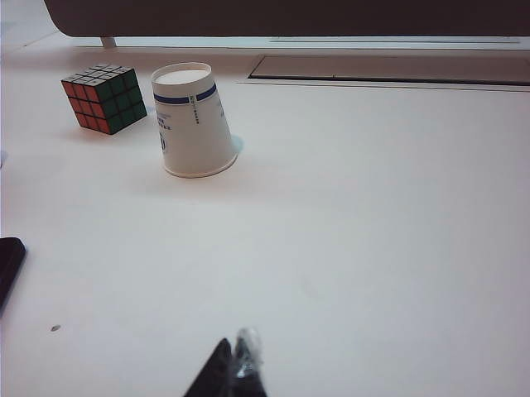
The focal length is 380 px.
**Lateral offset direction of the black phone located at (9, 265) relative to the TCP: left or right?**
left

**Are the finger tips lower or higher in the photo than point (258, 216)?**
lower

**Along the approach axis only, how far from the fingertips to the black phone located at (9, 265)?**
14 centimetres

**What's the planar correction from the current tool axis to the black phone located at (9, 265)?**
left 18 centimetres, down 10 centimetres

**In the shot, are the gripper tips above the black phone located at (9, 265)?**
no

